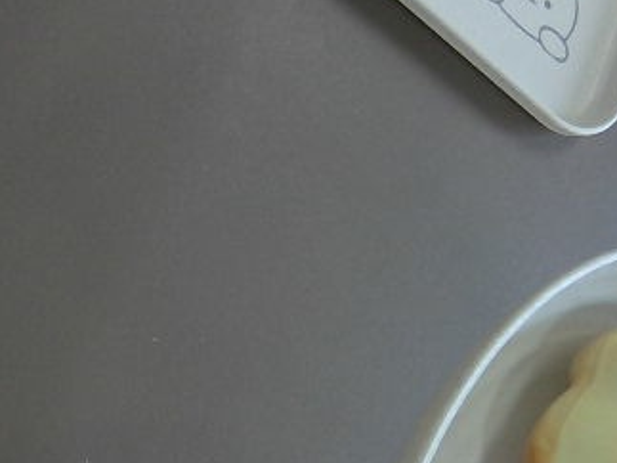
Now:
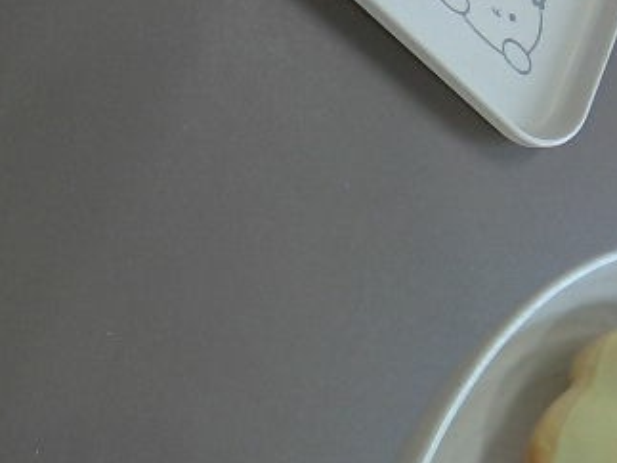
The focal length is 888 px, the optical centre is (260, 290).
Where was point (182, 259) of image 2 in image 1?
[225, 261]
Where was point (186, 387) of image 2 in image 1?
[233, 390]
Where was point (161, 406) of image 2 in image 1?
[209, 410]
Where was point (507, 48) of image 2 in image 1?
[543, 36]
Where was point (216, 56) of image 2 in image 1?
[253, 55]
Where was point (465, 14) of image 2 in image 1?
[500, 2]
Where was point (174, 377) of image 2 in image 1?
[221, 381]
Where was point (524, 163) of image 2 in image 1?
[564, 152]
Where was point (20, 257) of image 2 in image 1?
[65, 265]
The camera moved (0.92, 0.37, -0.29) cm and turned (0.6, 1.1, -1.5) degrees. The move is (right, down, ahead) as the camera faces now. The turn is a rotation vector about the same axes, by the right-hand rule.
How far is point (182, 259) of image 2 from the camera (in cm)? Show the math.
In image 1: (225, 261)
Lens distortion: small
Corrected for the turn = (225, 261) rotated by (-0.6, -1.1, 1.5) degrees = (209, 269)
Shift in x = 209 - 182 = 27 px
Pixels from centre = 209 - 260 = -51 px
Depth = (focal length * move right - pixels from centre * move ahead) / shift = (888 * 0.92 - (-51) * (-0.29)) / 27 = (816.96 - 14.79) / 27 = 802.17 / 27 = 29.7 cm
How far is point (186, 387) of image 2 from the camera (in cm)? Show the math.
In image 1: (233, 390)
Lens distortion: small
Corrected for the turn = (233, 390) rotated by (-0.6, -1.1, 1.5) degrees = (213, 399)
Shift in x = 213 - 186 = 27 px
Pixels from centre = 213 - 260 = -47 px
Depth = (focal length * move right - pixels from centre * move ahead) / shift = (888 * 0.92 - (-47) * (-0.29)) / 27 = (816.96 - 13.63) / 27 = 803.33 / 27 = 29.8 cm
